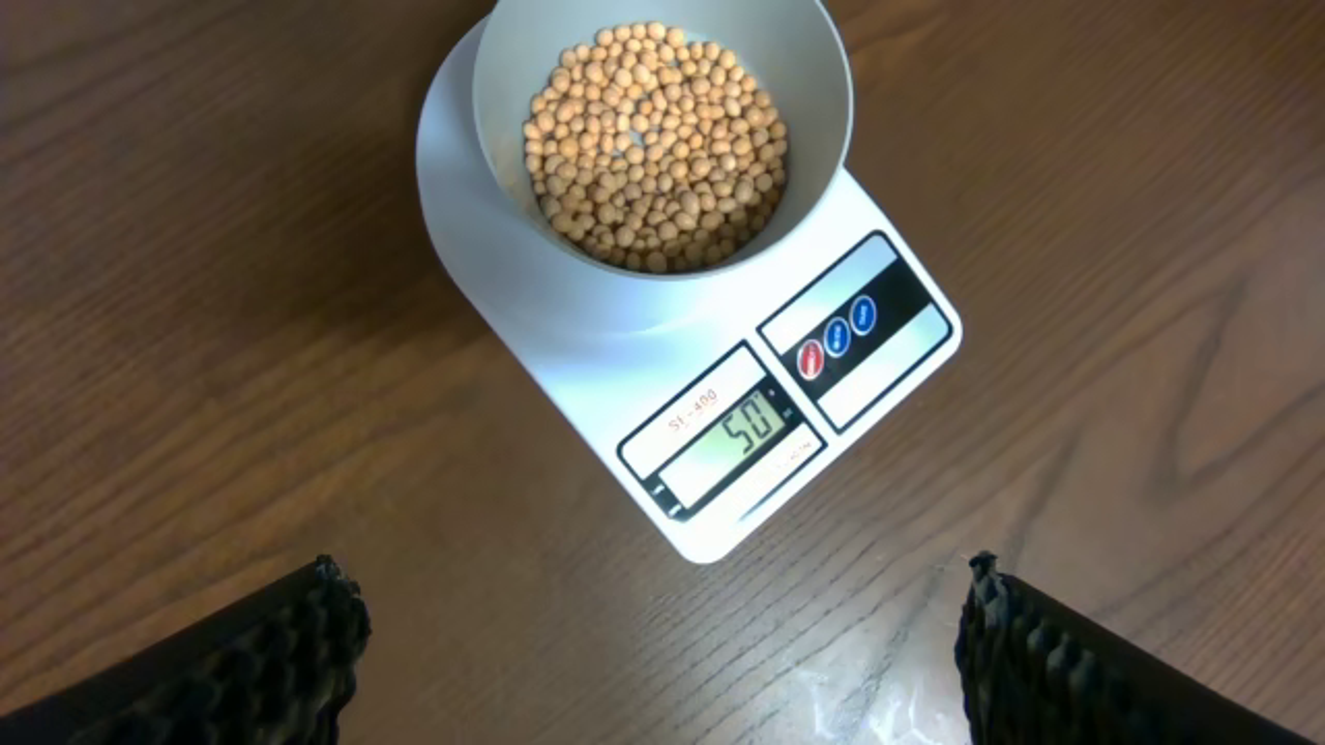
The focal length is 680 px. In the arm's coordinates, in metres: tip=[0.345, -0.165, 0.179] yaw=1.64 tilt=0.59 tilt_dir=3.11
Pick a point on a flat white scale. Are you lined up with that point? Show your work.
Flat white scale: pixel (771, 423)
Going straight down, the gripper lands at: (634, 516)
Offset right in the image ≈ 0.054 m
Offset up in the image ≈ 0.038 m
Image right, in the arm's axes = (cos(yaw), sin(yaw)) = (cos(1.64), sin(1.64)) = (-0.069, 0.998)
Image up, in the arm's axes = (-sin(yaw), cos(yaw)) = (-0.998, -0.069)
Move = offset right × image right + offset up × image up = 0.054 × (-0.069, 0.998) + 0.038 × (-0.998, -0.069) = (-0.042, 0.051) m
Goal = tip + move = (0.345, -0.165) + (-0.042, 0.051) = (0.303, -0.114) m
Distance to move = √((-0.042)² + 0.051²) = 0.066 m
Lined up (within 0.02 m)? 0.066 ≥ 0.02, so no
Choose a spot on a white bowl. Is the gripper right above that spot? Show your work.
White bowl: pixel (659, 145)
Going straight down, the gripper lands at: (634, 516)
Offset right in the image ≈ 0.005 m
Offset up in the image ≈ 0.135 m
Image right, in the arm's axes = (cos(yaw), sin(yaw)) = (cos(1.64), sin(1.64)) = (-0.069, 0.998)
Image up, in the arm's axes = (-sin(yaw), cos(yaw)) = (-0.998, -0.069)
Move = offset right × image right + offset up × image up = 0.005 × (-0.069, 0.998) + 0.135 × (-0.998, -0.069) = (-0.135, -0.004) m
Goal = tip + move = (0.345, -0.165) + (-0.135, -0.004) = (0.210, -0.169) m
Distance to move = √((-0.135)² + (-0.004)²) = 0.135 m
Lined up (within 0.02 m)? 0.135 ≥ 0.02, so no
